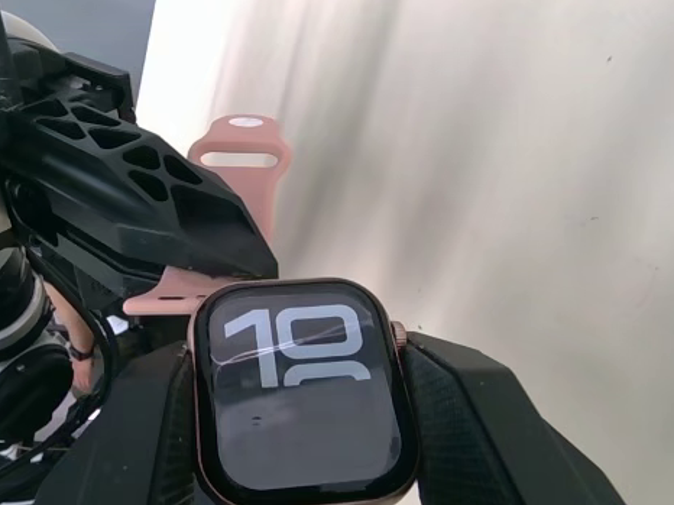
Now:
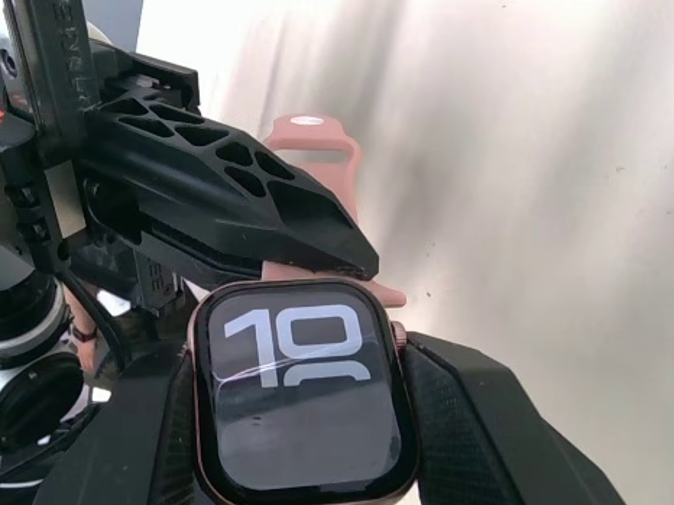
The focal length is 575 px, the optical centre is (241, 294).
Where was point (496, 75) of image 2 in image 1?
[495, 98]
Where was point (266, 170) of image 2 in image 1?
moved
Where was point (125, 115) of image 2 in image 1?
moved
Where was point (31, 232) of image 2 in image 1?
moved
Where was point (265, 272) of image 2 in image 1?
moved
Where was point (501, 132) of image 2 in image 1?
[499, 152]
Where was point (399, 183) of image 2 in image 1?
[400, 201]
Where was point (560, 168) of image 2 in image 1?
[556, 188]
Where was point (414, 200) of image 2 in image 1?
[413, 218]
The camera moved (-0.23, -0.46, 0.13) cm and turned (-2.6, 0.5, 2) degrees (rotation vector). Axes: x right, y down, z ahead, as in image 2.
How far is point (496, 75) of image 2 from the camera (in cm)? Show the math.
Match in image 1: (495, 98)
Lens distortion: small
Corrected for the turn = (495, 98) rotated by (2.6, -0.5, -2) degrees = (486, 60)
Shift in y = 60 - 75 = -15 px
Pixels from centre = 60 - 294 = -234 px
Depth = (focal length * move down - pixels from centre * move ahead) / shift = (575 * (-0.46) - (-234) * 0.13) / (-15) = (-264.5 - (-30.42)) / (-15) = -234.08 / (-15) = 15.6 cm
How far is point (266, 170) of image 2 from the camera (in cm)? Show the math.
Match in image 1: it moved, so can't triangulate
Estimated depth: about 11.8 cm
